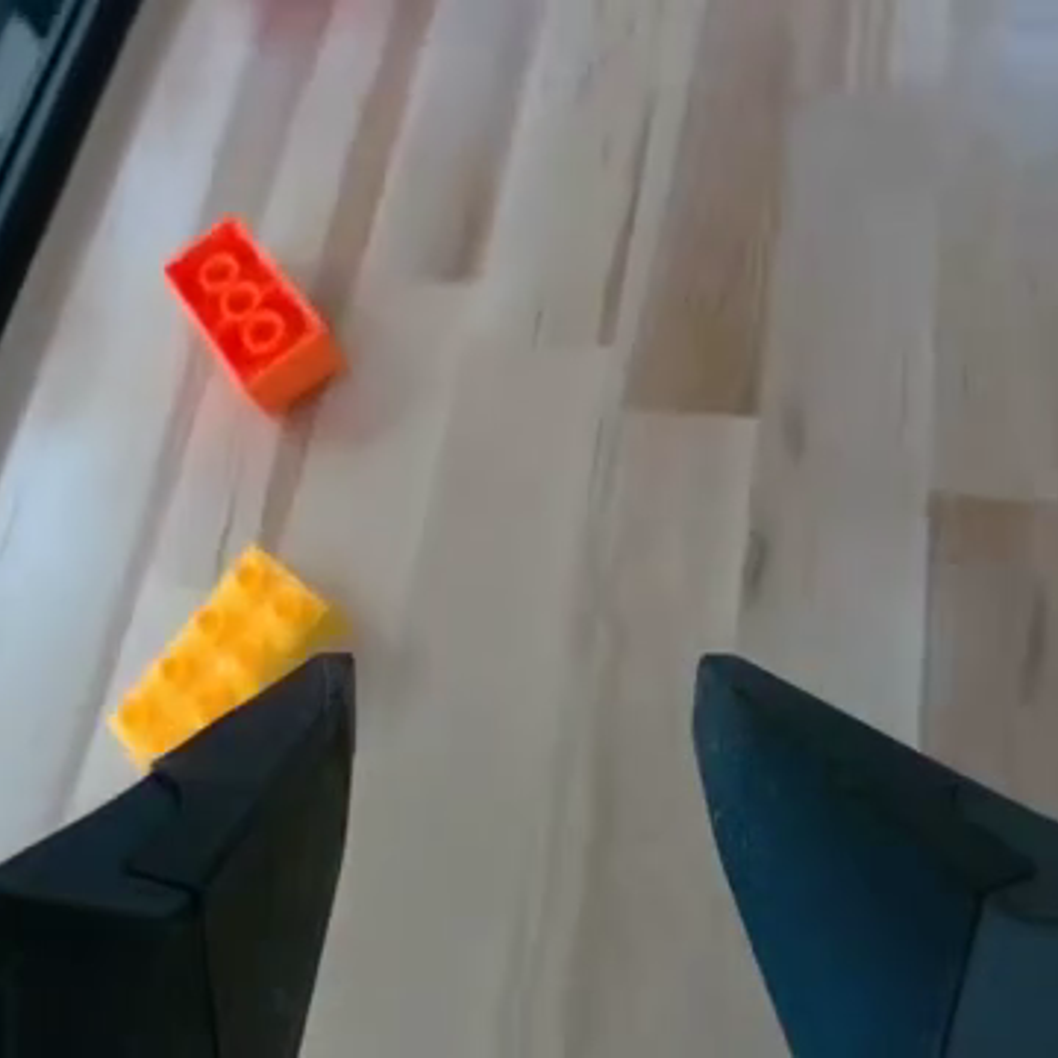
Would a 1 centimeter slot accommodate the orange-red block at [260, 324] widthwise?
No.

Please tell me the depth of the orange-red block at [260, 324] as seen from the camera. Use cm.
30.2 centimeters.

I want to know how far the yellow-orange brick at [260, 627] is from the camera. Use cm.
26.1 centimeters.

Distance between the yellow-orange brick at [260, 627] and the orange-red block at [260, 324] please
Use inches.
4.0 inches.

